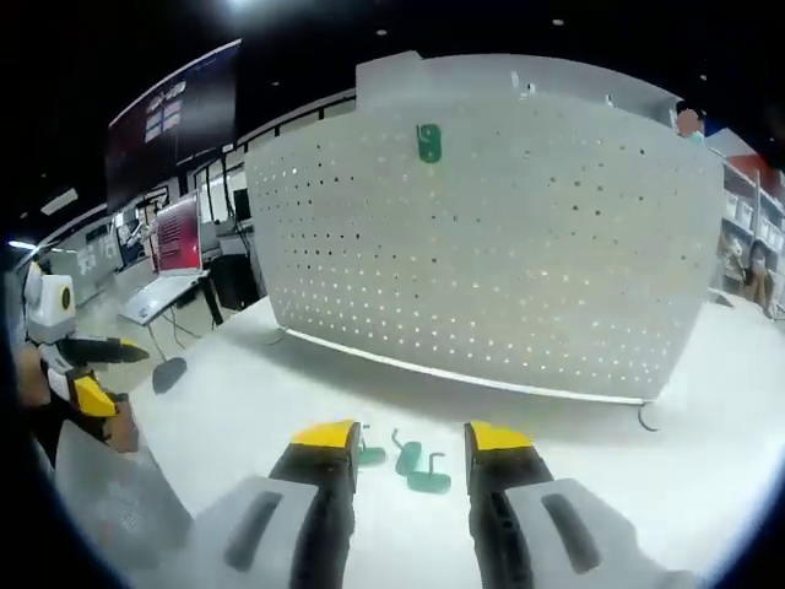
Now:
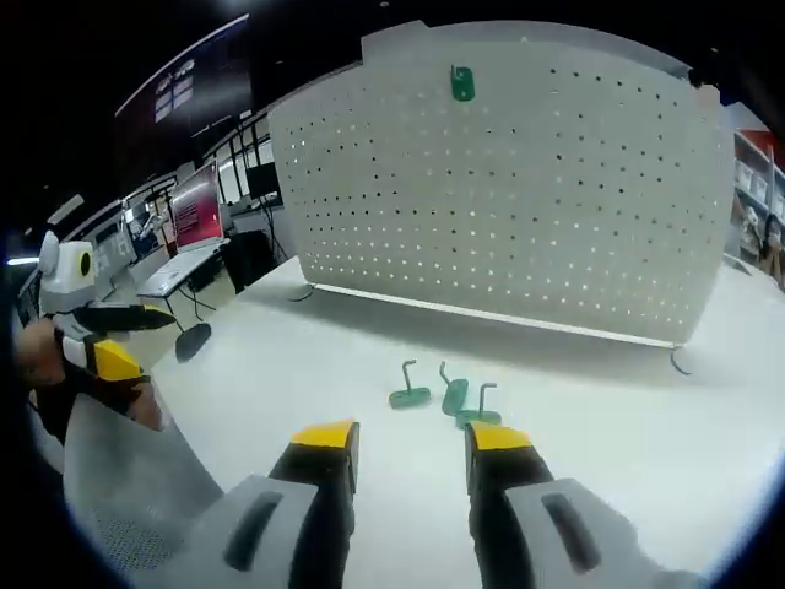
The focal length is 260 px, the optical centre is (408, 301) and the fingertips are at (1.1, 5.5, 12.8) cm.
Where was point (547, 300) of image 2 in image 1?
[509, 361]
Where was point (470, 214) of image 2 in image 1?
[435, 274]
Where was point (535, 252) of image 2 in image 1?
[498, 316]
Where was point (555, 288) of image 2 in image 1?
[517, 352]
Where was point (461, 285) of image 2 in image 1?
[425, 344]
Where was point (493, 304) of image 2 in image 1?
[454, 364]
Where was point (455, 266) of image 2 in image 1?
[420, 325]
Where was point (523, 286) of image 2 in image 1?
[484, 349]
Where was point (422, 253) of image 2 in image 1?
[389, 310]
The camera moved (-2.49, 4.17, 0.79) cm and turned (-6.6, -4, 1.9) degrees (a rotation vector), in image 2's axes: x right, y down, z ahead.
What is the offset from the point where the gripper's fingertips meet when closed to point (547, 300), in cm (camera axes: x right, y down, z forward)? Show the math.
In image 1: (509, 361)
Lens distortion: too large to triangulate
Depth ≈ 31.0 cm
Right of the camera ≈ 18.5 cm
Down from the camera ≈ -0.2 cm
Offset = (right, down, depth) − fingertips = (18.5, -0.2, 31.0) − (1.1, 5.5, 12.8) = (17.4, -5.7, 18.2) cm
Between the fingers? no
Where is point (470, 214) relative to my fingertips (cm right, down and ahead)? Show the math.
In image 1: (435, 274)
Lens distortion: too large to triangulate
Depth ≈ 29.8 cm
Right of the camera ≈ 7.6 cm
Down from the camera ≈ -10.6 cm
Offset = (right, down, depth) − fingertips = (7.6, -10.6, 29.8) − (1.1, 5.5, 12.8) = (6.5, -16.1, 17.0) cm
Between the fingers? no
